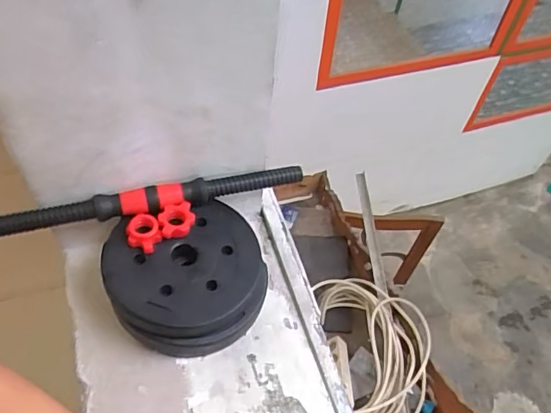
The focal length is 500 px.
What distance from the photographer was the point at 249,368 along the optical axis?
589 millimetres

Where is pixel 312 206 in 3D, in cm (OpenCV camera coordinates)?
(11.5, 0.2, 157.7)

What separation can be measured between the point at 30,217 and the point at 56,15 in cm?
24.1

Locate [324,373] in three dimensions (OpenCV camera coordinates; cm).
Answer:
(5.8, 20.0, 59.4)

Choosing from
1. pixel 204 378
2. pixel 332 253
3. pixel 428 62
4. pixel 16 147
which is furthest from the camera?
pixel 428 62

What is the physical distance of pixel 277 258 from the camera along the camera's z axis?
682 mm

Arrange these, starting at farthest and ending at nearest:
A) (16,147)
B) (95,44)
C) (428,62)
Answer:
1. (428,62)
2. (16,147)
3. (95,44)

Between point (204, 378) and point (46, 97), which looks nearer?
point (46, 97)

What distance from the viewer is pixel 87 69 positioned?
46.1 centimetres

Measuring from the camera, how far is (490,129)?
261.3 cm

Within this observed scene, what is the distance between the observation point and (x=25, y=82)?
457 mm

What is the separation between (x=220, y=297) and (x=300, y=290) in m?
0.125

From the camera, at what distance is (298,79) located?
4.140 ft

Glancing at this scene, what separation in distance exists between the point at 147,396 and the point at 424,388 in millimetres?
785

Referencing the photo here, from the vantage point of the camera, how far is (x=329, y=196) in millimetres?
1530

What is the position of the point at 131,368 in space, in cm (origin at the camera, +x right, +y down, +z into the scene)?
(-16.6, 18.6, 57.6)

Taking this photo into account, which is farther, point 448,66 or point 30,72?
point 448,66

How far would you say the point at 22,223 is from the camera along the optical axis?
560mm

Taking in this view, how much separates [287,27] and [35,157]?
694mm

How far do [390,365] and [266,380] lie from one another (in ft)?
2.189

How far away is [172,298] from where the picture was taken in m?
0.556

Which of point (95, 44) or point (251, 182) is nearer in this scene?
point (95, 44)

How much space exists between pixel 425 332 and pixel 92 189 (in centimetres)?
87.1
